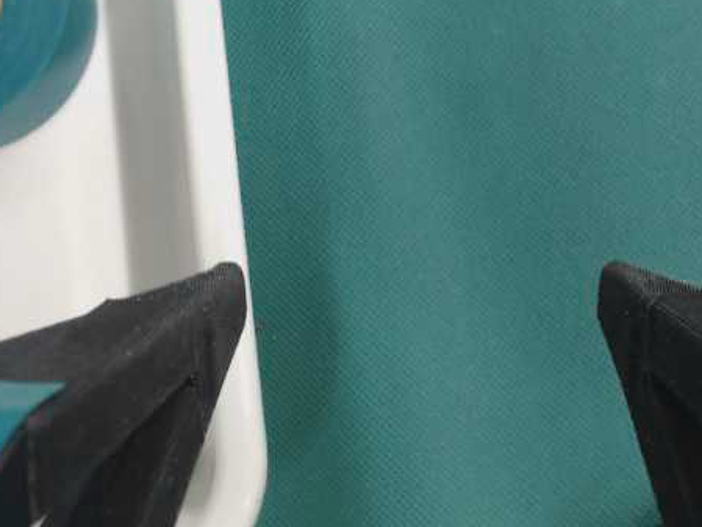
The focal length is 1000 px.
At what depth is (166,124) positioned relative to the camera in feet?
0.844

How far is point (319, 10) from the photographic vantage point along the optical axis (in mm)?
256

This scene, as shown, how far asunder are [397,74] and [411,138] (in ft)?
0.056

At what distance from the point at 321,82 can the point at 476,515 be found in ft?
0.374

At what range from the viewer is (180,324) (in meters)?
0.138

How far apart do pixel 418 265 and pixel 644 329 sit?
11.1 centimetres

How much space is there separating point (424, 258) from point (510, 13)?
66 mm

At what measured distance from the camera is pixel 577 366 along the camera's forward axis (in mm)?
238

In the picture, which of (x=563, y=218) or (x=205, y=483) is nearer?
(x=205, y=483)

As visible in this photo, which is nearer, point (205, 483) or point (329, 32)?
point (205, 483)

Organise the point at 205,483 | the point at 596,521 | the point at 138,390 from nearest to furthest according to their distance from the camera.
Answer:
the point at 138,390 → the point at 205,483 → the point at 596,521

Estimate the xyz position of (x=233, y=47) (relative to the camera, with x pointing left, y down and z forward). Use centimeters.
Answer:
(3.0, -5.6, 25.8)

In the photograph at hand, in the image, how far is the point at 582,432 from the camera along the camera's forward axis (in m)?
0.236

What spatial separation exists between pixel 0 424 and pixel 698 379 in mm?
77

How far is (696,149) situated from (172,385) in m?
0.155

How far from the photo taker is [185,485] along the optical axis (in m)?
0.145

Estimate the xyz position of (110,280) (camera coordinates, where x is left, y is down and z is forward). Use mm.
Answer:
(61, 4, 256)

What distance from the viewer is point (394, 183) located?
24.9 centimetres

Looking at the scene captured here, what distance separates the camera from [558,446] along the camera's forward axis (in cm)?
23.6

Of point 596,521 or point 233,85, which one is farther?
point 233,85

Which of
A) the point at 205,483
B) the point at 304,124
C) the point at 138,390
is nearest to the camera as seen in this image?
the point at 138,390

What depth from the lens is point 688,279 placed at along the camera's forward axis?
23.6cm

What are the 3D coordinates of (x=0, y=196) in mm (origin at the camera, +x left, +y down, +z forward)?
(91, -18, 262)
